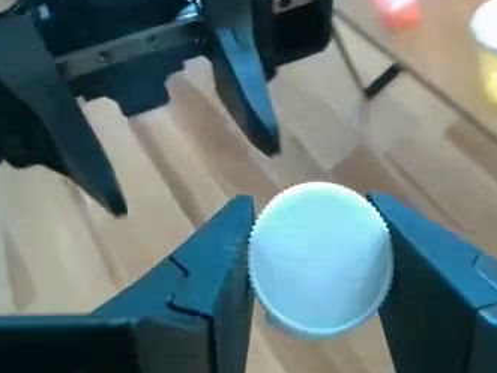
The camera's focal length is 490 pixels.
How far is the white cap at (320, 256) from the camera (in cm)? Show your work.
Real size ≈ 2.7 cm
Opposite edges: (320, 182), (320, 337)
Apparent size = 337 - 182 = 155 px
Distance = focal length * real size / apparent size = 490 * 2.7 / 155 = 8.5 cm
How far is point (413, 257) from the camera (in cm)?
7.8
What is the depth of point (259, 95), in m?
0.160
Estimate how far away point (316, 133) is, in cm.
46.4
